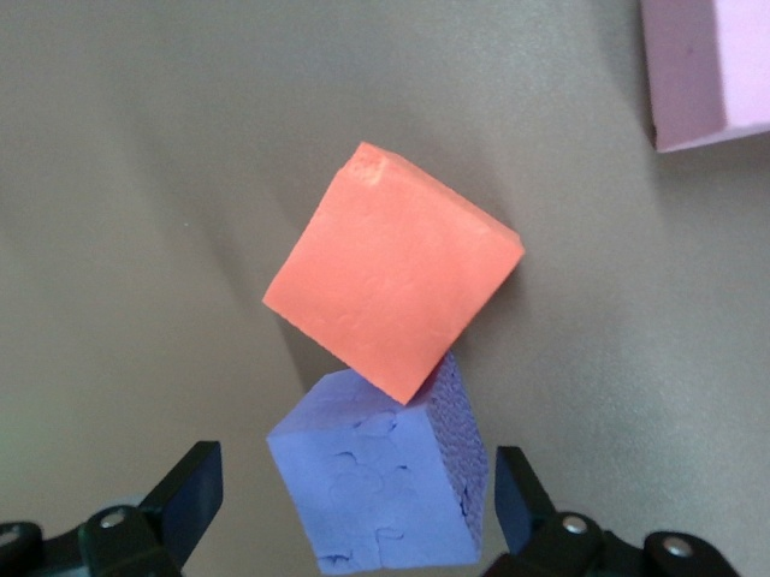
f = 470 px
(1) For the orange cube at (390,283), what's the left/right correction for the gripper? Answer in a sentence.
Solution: Seen from the wrist camera, the orange cube at (390,283) is offset from the fingertips by 1.1 cm to the right.
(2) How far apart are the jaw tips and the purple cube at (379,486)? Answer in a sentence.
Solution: Distance from the claw tips to the purple cube at (379,486) is estimated at 1.0 cm.
